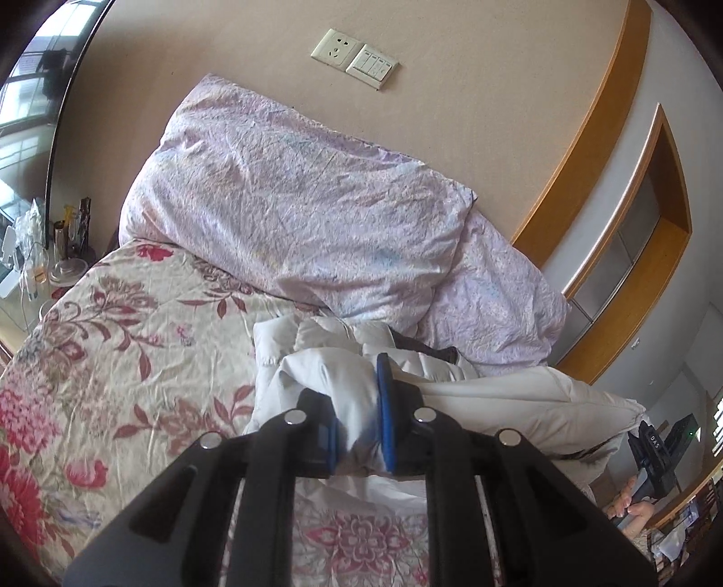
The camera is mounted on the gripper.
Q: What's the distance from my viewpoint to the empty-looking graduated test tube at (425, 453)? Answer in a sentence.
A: This photo doesn't show any empty-looking graduated test tube.
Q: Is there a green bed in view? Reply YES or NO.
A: NO
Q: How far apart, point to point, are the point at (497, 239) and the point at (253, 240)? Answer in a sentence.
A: The segment joining the point at (497, 239) and the point at (253, 240) has a length of 52.9 centimetres.
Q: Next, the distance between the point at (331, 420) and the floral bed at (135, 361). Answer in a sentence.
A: From the point at (331, 420) to the floral bed at (135, 361) it is 27.5 centimetres.
